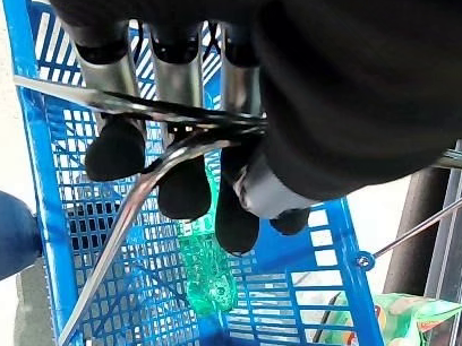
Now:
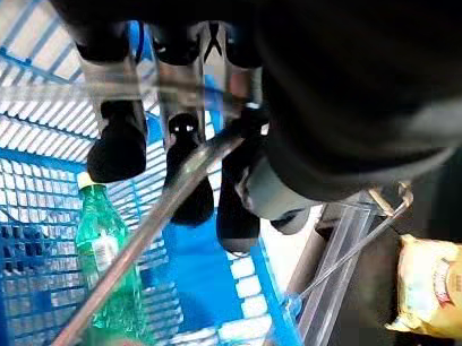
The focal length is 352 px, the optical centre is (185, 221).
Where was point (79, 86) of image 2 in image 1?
moved
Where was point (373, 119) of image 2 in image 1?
on the gripper
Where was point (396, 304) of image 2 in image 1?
out of view
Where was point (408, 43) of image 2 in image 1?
on the gripper
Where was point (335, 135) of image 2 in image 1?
on the gripper
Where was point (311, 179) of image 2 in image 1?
on the gripper
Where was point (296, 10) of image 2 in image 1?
on the gripper
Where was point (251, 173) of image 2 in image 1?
on the gripper
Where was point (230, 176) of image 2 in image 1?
on the gripper
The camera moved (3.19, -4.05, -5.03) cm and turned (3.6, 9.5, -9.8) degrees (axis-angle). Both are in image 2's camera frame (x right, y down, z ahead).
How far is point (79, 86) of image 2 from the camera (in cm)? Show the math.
Same point in image 1: it moved, so can't triangulate
Estimated depth: about 12.5 cm
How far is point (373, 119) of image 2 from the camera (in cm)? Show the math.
Same point in image 1: it moves with the camera, so can't triangulate
Estimated depth: about 5.6 cm
